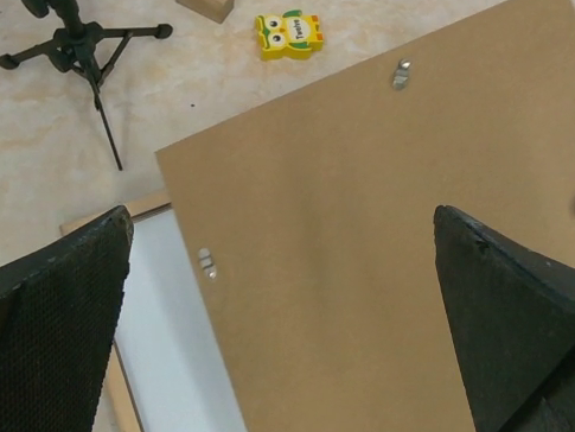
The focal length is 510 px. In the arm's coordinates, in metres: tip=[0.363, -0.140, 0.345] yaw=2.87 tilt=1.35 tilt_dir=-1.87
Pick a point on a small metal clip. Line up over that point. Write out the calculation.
Small metal clip: pixel (406, 63)
Where the gripper would land: (244, 330)
Offset right in the picture ≈ 0.097 m
Offset up in the picture ≈ 0.159 m
Picture right, in the arm's axes = (cos(yaw), sin(yaw)) = (cos(2.87), sin(2.87)) = (-0.963, 0.268)
Picture up, in the arm's axes = (-sin(yaw), cos(yaw)) = (-0.268, -0.963)
Move = offset right · picture right + offset up · picture up = 0.097 · (-0.963, 0.268) + 0.159 · (-0.268, -0.963) = (-0.136, -0.127) m
Goal = tip + move = (0.363, -0.140) + (-0.136, -0.127) = (0.227, -0.267) m
Length of the move = √((-0.136)² + (-0.127)²) = 0.186 m
Lined up before the move (within 0.02 m)? 0.186 ≥ 0.02, so no
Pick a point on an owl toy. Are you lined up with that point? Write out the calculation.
Owl toy: pixel (291, 37)
Where the gripper would land: (244, 330)
Offset right in the picture ≈ 0.042 m
Offset up in the picture ≈ 0.314 m
Picture right, in the arm's axes = (cos(yaw), sin(yaw)) = (cos(2.87), sin(2.87)) = (-0.963, 0.268)
Picture up, in the arm's axes = (-sin(yaw), cos(yaw)) = (-0.268, -0.963)
Move = offset right · picture right + offset up · picture up = 0.042 · (-0.963, 0.268) + 0.314 · (-0.268, -0.963) = (-0.125, -0.291) m
Goal = tip + move = (0.363, -0.140) + (-0.125, -0.291) = (0.238, -0.431) m
Length of the move = √((-0.125)² + (-0.291)²) = 0.317 m
Lined up (within 0.02 m)? 0.317 ≥ 0.02, so no
